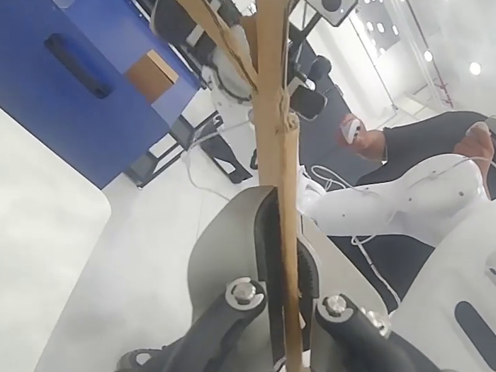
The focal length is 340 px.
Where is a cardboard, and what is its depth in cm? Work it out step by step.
Pixel: (151, 74)
Endpoints: (138, 60), (166, 91)
Size in pixels = √((166 - 138)² + (91 - 60)²) = 42 px
Actual size ≈ 8.5 cm
Distance = focal length · actual size / size in pixels = 340 · 8.5 / 42 = 68.8 cm
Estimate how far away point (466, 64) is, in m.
5.778
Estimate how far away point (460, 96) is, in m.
6.331
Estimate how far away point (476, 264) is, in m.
0.328
